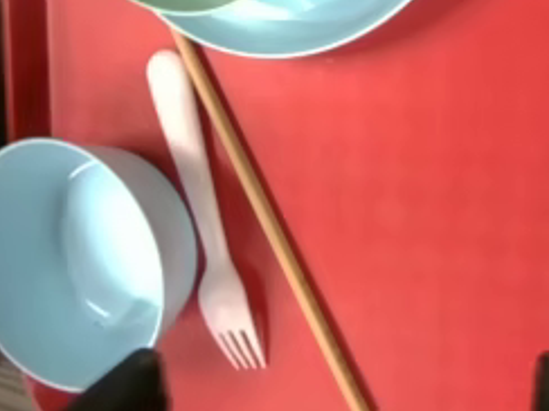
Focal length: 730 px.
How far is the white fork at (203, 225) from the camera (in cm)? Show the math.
Physical size ≈ 15.6 cm
Opposite edges: (157, 52), (241, 367)
Apparent size = √((241 - 157)² + (367 - 52)²) = 326 px
Depth = focal length · physical size / apparent size = 730 · 15.6 / 326 = 34.9 cm
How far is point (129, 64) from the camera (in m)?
0.36
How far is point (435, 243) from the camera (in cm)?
31.1
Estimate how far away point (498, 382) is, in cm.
31.0
